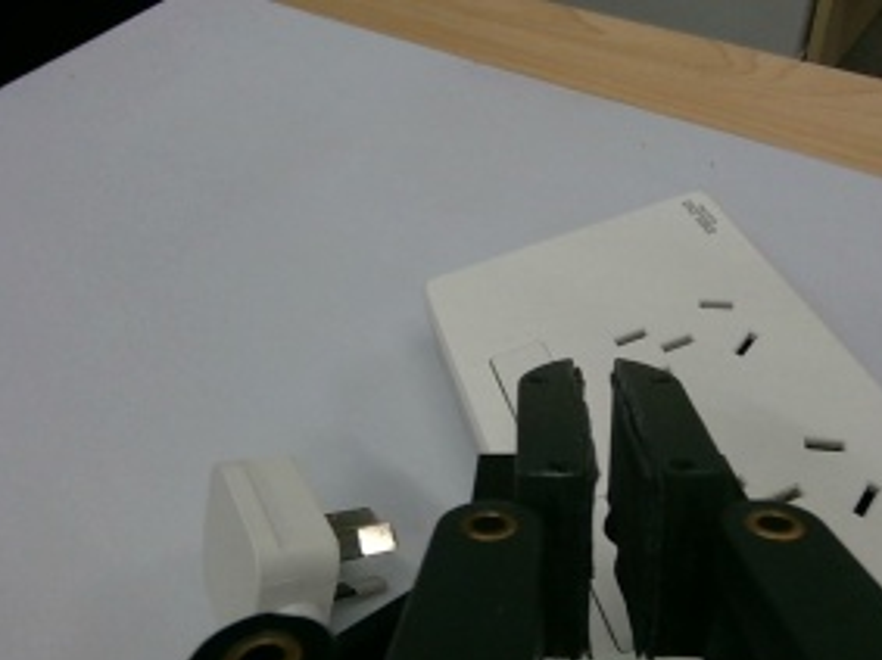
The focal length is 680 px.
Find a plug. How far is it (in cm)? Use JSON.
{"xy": [282, 543], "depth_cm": 12.6}
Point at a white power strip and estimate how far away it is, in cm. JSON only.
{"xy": [652, 287], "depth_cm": 17.1}
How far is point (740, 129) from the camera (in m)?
0.284
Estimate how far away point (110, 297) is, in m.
0.230
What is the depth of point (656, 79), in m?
0.313
